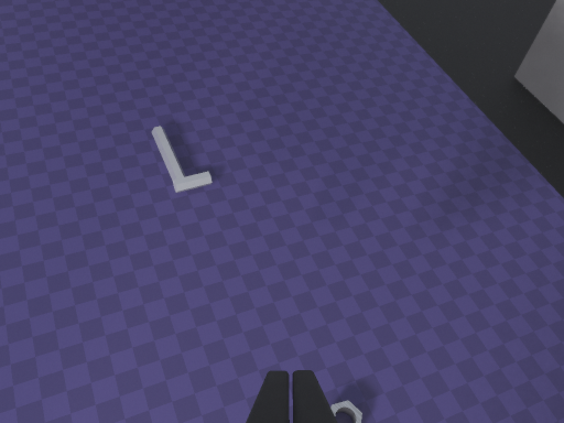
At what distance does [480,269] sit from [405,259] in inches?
1.58

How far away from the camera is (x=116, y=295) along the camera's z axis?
241mm

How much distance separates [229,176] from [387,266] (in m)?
0.10

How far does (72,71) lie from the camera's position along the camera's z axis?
0.34 metres

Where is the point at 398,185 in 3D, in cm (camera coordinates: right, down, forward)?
(6.8, -1.5, 30.7)

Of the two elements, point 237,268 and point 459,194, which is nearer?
point 237,268

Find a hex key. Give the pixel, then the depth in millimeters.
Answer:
[175,165], 287 millimeters

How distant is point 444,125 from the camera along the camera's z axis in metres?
0.35

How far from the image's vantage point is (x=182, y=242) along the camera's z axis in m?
0.26

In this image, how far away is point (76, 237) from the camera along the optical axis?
25.8cm

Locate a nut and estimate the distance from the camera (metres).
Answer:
(347, 410), 0.216 metres

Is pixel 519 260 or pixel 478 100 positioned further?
pixel 478 100

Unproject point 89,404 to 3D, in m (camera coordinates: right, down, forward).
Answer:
(-0.077, 0.077, 0.209)

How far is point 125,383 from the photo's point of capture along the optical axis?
0.22 meters

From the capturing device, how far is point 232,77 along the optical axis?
353 mm

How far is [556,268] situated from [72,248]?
252mm

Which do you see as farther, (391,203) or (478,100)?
(478,100)

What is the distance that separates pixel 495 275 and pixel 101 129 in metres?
0.23

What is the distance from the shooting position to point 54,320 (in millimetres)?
230
